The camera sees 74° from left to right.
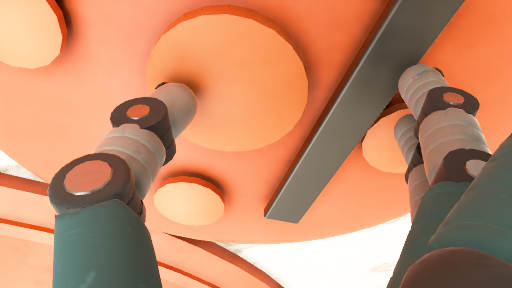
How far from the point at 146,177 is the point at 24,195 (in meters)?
0.216

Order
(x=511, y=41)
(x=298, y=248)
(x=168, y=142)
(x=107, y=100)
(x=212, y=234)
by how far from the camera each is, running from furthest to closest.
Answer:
(x=298, y=248) > (x=212, y=234) > (x=107, y=100) > (x=511, y=41) > (x=168, y=142)

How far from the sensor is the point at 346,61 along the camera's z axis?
161 mm

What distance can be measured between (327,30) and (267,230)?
168mm

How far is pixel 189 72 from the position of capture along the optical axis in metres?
0.147

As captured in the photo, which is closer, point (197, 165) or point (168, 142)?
point (168, 142)

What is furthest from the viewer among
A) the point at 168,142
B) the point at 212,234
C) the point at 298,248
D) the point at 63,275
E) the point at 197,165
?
the point at 298,248

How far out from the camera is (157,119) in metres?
0.122

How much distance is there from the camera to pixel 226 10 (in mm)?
137

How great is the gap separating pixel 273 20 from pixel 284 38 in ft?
0.034

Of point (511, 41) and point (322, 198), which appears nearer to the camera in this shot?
point (511, 41)

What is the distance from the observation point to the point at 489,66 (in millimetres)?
162

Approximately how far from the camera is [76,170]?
10.1 cm

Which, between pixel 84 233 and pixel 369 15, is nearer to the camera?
pixel 84 233

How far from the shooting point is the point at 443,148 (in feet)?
0.320

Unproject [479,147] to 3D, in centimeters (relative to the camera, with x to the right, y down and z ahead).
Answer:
(6.2, 0.1, 9.5)

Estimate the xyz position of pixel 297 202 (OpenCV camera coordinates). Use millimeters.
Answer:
(27, 38, 220)

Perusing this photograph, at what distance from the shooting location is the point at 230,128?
0.167m

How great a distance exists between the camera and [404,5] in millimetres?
132

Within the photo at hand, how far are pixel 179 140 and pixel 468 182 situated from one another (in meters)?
0.152

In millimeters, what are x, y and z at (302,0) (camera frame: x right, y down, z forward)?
(19, -60, 141)

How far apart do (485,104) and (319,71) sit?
92 mm

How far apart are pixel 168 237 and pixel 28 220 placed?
0.113m
